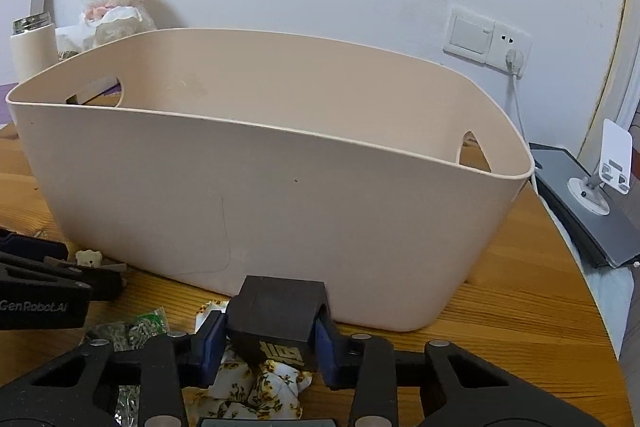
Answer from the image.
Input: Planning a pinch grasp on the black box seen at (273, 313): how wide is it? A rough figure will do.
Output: Roughly 3cm.
